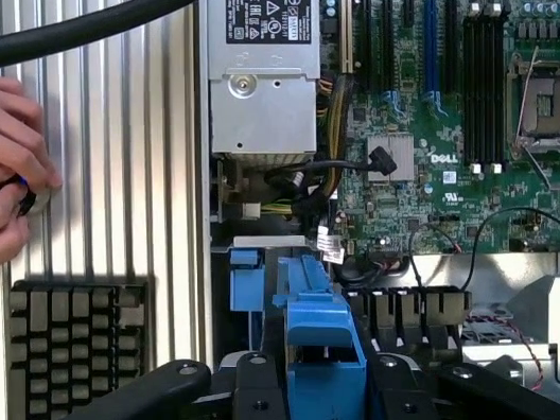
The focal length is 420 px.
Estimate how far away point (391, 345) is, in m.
0.328
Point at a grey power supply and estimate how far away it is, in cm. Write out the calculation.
Pixel: (264, 18)
Edge pixels: (208, 60), (319, 60)
Apparent span = 319 - 208 = 111 px
Real span ~ 6.6 cm
Depth = focal length * real span / apparent span = 420 * 6.6 / 111 = 25.0 cm
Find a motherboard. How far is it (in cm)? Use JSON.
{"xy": [488, 56], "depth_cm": 40.2}
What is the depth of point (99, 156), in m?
0.414
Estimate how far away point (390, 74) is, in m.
0.393
